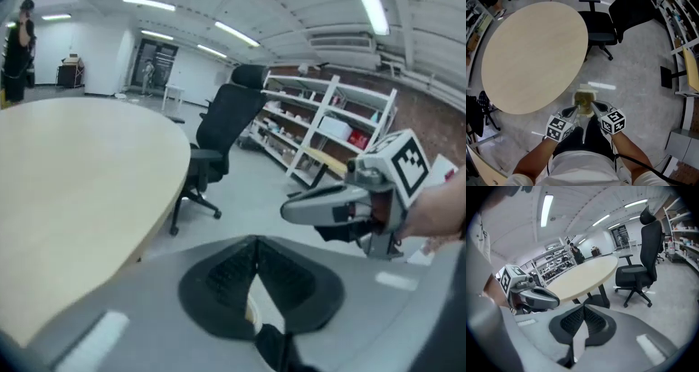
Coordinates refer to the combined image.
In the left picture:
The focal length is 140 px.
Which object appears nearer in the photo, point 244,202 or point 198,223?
point 198,223

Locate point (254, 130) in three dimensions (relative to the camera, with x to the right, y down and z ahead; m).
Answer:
(0.595, -1.579, 3.617)

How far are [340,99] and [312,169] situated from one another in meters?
1.508

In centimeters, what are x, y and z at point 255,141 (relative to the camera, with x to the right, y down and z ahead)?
(53.3, -107.9, 312.4)

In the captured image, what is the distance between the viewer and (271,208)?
1.423 meters

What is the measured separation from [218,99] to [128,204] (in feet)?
3.298

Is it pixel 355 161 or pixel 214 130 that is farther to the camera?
pixel 214 130

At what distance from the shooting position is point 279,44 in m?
2.300

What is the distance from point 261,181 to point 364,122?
163.7 cm

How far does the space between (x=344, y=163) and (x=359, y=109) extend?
104.4 centimetres

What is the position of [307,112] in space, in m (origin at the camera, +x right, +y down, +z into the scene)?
(1.611, -1.617, 2.453)

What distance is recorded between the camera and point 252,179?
1837 millimetres

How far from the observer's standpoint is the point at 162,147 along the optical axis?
0.306 meters

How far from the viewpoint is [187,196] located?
3.357ft

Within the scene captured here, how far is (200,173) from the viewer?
2.281 ft

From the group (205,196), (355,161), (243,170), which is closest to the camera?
(355,161)

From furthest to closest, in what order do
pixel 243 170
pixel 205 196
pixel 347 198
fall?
pixel 243 170, pixel 205 196, pixel 347 198

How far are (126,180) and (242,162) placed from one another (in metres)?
2.078

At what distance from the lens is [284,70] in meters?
2.914

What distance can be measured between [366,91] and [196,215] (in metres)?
2.508

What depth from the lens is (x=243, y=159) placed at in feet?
7.602

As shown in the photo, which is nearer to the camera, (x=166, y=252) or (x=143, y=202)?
(x=143, y=202)

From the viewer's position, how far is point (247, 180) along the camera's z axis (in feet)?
5.780
